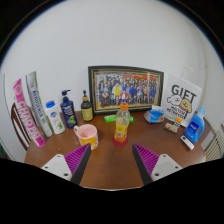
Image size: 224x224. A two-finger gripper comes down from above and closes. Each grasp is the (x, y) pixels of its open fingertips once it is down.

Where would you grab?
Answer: [[115, 110], [128, 108]]

